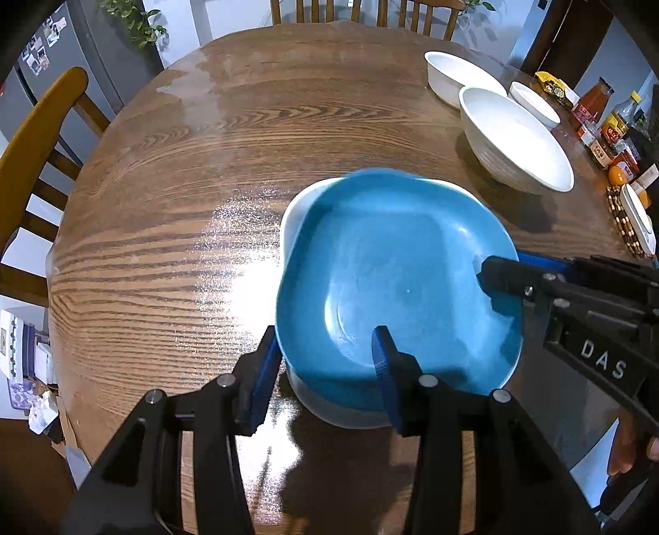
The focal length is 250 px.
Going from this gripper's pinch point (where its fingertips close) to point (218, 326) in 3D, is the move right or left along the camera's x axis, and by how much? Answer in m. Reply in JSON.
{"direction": "left", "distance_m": 0.071}

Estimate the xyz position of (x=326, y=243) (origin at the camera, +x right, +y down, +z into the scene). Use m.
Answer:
(-0.003, -0.013, 0.136)

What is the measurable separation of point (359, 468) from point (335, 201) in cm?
16.2

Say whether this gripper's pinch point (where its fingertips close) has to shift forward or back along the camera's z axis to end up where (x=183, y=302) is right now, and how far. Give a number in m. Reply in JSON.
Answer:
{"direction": "forward", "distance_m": 0.019}

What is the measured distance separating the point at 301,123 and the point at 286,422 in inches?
9.66

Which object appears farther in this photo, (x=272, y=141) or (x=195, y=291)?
(x=272, y=141)

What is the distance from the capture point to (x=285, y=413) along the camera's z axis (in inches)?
5.12

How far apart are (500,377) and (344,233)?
0.412 ft

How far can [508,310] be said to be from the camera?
12.6cm

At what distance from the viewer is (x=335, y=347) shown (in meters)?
0.122

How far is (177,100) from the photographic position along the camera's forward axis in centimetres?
23.4

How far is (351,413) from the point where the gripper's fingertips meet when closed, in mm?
44

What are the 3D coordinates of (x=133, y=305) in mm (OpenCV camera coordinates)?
(-148, 28, 145)

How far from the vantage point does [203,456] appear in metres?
0.044

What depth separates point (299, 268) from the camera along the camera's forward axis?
12.6 cm

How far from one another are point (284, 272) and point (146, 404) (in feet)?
0.271

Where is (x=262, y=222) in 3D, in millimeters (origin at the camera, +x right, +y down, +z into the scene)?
(-49, -33, 173)

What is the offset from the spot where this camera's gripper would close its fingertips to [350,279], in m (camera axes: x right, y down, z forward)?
(0.010, -0.029, 0.003)

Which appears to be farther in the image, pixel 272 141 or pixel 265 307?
pixel 272 141

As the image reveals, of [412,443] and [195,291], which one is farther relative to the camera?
[195,291]

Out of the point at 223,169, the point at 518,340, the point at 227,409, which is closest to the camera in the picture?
the point at 227,409

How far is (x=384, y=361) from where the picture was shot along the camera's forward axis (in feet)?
0.302

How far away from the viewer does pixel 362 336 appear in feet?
0.412

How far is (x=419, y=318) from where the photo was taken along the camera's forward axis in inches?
5.15

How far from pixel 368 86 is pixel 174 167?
0.238m

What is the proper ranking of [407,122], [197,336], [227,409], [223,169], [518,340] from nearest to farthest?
1. [227,409]
2. [518,340]
3. [197,336]
4. [223,169]
5. [407,122]

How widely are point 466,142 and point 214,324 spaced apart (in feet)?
0.956
